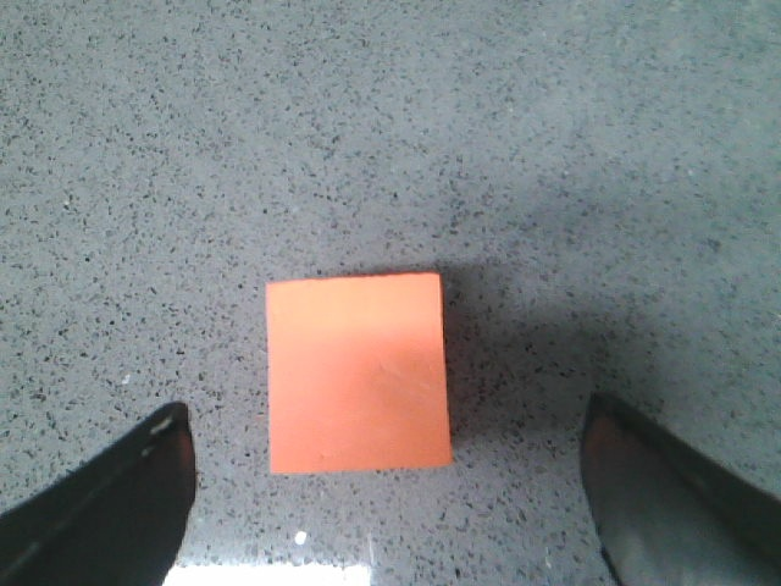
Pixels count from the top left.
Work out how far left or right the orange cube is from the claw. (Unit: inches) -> left by 0.5 in
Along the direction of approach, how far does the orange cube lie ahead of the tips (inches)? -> 3.2 in
